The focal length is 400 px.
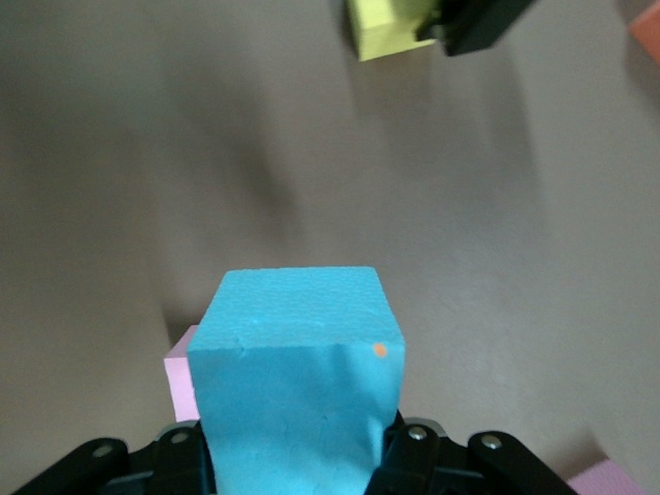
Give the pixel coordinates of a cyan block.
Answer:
[296, 376]

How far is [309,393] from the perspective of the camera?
11.0 centimetres

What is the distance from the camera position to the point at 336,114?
1.084 feet

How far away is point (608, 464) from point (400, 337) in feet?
1.233

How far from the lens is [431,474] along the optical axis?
9.5 centimetres

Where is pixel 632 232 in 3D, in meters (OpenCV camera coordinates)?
(0.253, -0.014, 0.333)

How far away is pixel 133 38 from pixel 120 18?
2.0cm

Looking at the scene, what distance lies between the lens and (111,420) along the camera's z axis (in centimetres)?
36.6

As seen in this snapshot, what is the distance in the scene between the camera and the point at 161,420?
365 millimetres

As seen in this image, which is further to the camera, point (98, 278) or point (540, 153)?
point (98, 278)

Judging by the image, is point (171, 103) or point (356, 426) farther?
point (171, 103)

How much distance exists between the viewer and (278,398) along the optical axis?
0.110m

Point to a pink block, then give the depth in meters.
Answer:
(180, 385), 0.291 meters

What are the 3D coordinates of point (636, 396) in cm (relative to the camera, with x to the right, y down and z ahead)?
(26.9, 13.0, 34.9)

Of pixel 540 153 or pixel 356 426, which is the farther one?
pixel 540 153

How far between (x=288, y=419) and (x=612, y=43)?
0.378 m

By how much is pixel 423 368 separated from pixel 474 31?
0.262 m

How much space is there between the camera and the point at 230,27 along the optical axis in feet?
1.069

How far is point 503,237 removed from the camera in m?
0.337
